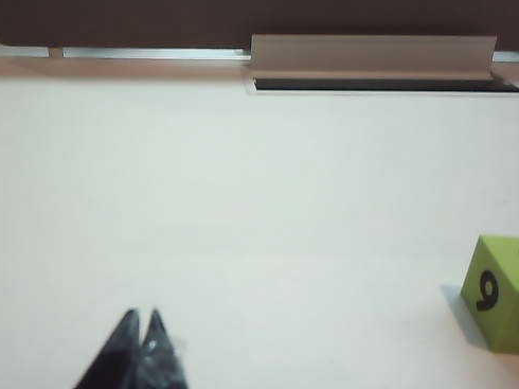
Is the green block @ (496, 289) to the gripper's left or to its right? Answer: right
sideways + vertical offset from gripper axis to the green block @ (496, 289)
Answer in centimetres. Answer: right: 18.8, down: 13.8
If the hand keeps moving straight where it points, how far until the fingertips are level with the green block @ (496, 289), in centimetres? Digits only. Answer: 14.2
